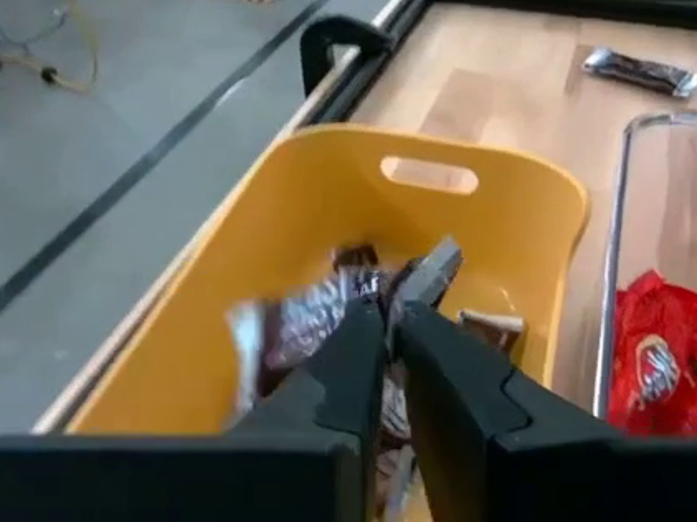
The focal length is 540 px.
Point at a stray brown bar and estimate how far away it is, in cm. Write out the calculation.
Location: (643, 73)
Edges: (586, 57), (696, 88)
Apparent size = sqrt((696 - 586)^2 + (88 - 57)^2) = 114 px
Real size: about 8.0 cm
Distance from the camera = focal length * real size / apparent size = 540 * 8.0 / 114 = 37.9 cm
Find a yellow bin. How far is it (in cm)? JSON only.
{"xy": [306, 200], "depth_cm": 26.8}
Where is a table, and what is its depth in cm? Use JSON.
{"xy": [502, 76], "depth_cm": 42.1}
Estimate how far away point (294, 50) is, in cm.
229.7
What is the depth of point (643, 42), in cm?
44.0
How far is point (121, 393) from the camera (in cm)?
17.5
